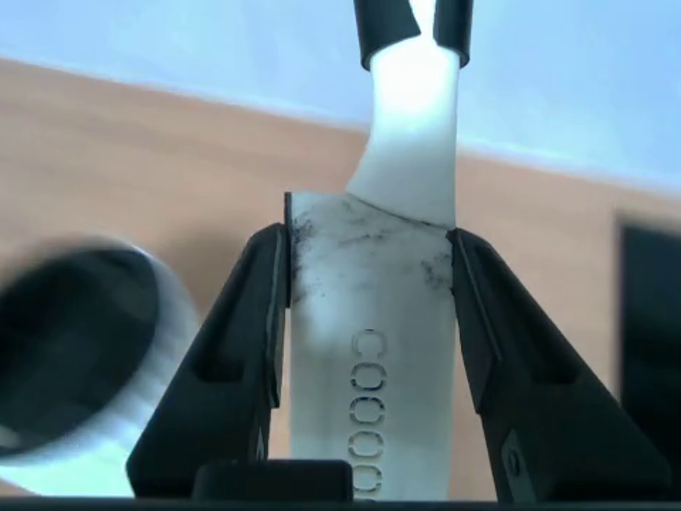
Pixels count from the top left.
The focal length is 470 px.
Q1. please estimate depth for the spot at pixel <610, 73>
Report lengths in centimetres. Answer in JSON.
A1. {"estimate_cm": 52.9}

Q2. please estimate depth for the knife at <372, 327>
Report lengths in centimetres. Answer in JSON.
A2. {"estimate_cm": 11.9}

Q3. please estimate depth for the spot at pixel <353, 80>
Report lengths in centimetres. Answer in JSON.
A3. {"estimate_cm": 64.4}

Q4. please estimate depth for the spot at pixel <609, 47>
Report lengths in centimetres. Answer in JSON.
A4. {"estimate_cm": 50.9}

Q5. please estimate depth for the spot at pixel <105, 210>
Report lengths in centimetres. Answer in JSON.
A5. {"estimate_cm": 65.4}

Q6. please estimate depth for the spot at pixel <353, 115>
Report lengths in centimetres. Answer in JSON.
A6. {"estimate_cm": 69.4}

